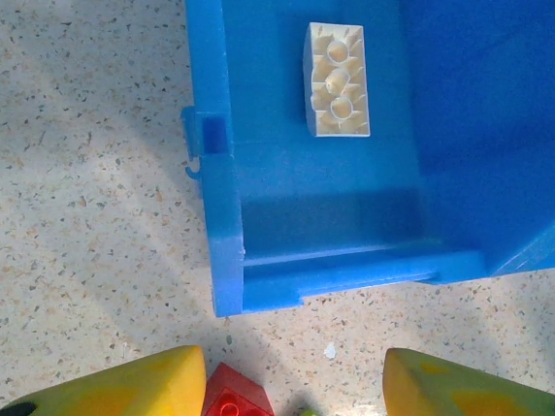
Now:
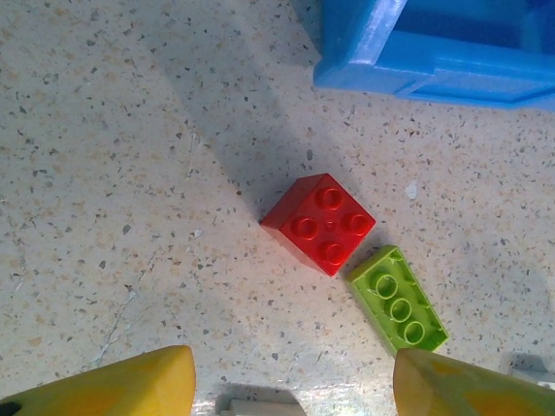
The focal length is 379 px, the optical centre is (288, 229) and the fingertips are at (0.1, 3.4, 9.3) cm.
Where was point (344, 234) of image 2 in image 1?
out of view
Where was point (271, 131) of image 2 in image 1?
[192, 327]
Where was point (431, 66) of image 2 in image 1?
[294, 299]
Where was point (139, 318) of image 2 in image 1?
out of view
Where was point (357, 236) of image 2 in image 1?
out of view
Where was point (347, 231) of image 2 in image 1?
out of view
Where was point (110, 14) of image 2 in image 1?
[46, 261]
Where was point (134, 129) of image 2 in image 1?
[74, 348]
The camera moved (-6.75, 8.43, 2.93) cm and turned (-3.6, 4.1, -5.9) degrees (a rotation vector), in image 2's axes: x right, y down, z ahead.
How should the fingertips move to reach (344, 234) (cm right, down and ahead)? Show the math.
Match in image 1: out of view, so can't triangulate
Depth by eye ≈ 15.8 cm
Right of the camera = (x - centre x) × depth / focal length = (344 - 288) × 15.8 / 379 = 2.3 cm
Down from the camera = (y - centre y) × depth / focal length = (234 - 229) × 15.8 / 379 = 0.2 cm
From the fingertips = (right, down, depth) - fingertips = (2.3, 0.2, 15.8) - (0.1, 3.4, 9.3) = (2.2, -3.2, 6.5) cm
Between the fingers? no
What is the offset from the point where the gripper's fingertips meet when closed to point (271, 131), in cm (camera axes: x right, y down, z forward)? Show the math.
Match in image 1: (192, 327)
Lens distortion: small
Without the rotation = (192, 327) rotated by (3.6, -4.1, 5.9) degrees = (156, 292)
Parallax in y = 292 - 131 = 161 px
Pixels from centre = 292 - 229 = 63 px
Depth = (focal length × move down - pixels from centre × move ahead) / parallax = (379 × 8.43 - 63 × 2.93) / 161 = (3194.97 - 184.59) / 161 = 3010.38 / 161 = 18.7 cm
Right of the camera = (x - centre x) × depth / focal length = (271 - 288) × 18.7 / 379 = -0.8 cm
Down from the camera = (y - centre y) × depth / focal length = (131 - 229) × 18.7 / 379 = -4.8 cm
From the fingertips = (right, down, depth) - fingertips = (-0.8, -4.8, 18.7) - (0.1, 3.4, 9.3) = (-0.9, -8.2, 9.4) cm
Between the fingers? no
